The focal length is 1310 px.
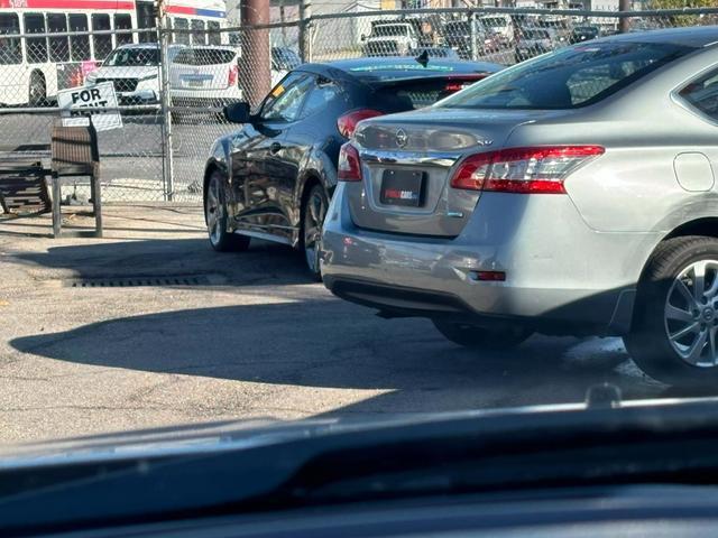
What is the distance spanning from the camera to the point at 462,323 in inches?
245

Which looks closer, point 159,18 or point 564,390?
point 564,390

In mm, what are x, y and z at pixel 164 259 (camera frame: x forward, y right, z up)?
(11016, -1637, 80)

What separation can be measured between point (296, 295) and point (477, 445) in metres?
7.28

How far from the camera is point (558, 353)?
743cm

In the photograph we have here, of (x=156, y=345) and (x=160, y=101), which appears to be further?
(x=160, y=101)

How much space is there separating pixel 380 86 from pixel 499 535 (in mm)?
7626

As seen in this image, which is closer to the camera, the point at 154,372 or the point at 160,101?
the point at 154,372

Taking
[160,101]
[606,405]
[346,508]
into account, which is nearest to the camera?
[346,508]

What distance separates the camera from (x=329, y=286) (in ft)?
22.4

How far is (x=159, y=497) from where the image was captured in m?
1.77

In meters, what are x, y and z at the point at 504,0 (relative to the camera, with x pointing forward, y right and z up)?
(39.44, 4.37, 8.09)

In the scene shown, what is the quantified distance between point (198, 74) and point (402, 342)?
15.8 metres

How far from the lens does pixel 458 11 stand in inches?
489

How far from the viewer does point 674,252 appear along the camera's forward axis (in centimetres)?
600

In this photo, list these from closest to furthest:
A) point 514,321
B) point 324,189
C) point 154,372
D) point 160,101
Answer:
1. point 514,321
2. point 154,372
3. point 324,189
4. point 160,101

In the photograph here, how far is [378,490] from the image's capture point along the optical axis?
1.78m

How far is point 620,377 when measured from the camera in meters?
6.86

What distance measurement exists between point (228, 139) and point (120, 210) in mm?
3915

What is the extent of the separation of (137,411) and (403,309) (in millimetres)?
1373

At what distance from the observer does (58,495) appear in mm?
1796

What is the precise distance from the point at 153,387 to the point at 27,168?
7404mm

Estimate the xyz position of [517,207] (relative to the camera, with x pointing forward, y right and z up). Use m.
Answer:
(5.82, 0.71, 0.27)
